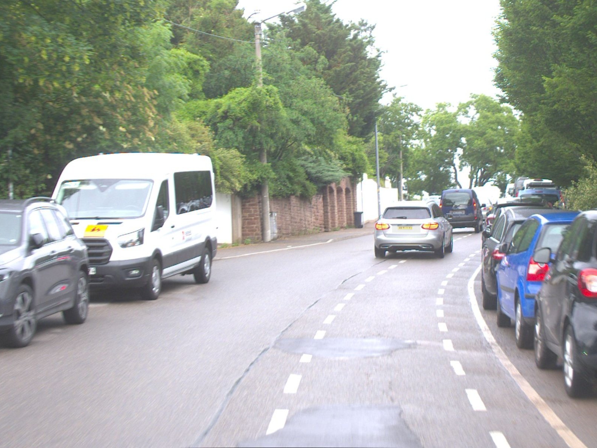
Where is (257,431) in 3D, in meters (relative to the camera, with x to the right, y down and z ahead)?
(-0.29, 1.46, 9.08)

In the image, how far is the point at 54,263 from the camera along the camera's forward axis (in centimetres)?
1503

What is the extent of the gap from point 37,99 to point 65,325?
1474 centimetres

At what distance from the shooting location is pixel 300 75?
53774 mm

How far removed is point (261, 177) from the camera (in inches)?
1916

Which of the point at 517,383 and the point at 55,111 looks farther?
the point at 55,111

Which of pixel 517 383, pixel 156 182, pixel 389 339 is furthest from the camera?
pixel 156 182

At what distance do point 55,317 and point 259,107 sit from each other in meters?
33.7

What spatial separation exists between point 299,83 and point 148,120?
952 inches

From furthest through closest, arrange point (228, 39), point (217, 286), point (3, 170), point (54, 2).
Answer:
1. point (228, 39)
2. point (54, 2)
3. point (3, 170)
4. point (217, 286)

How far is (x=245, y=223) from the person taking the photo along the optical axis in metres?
49.5

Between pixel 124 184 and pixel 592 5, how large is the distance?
8.28m

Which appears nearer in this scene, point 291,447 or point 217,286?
point 291,447

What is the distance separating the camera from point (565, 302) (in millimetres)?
11056

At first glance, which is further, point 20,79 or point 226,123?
point 226,123

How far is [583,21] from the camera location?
65.7 ft

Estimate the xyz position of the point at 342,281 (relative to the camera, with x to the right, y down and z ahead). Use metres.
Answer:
(0.84, 1.09, 24.36)

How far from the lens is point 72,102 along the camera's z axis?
92.7ft

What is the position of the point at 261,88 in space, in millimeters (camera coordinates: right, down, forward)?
(-1467, -5252, 49859)

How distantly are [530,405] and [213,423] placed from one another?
2.64 meters

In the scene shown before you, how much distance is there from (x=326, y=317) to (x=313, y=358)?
457cm

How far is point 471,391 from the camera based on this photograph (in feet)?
36.1

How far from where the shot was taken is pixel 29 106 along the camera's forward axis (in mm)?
27267
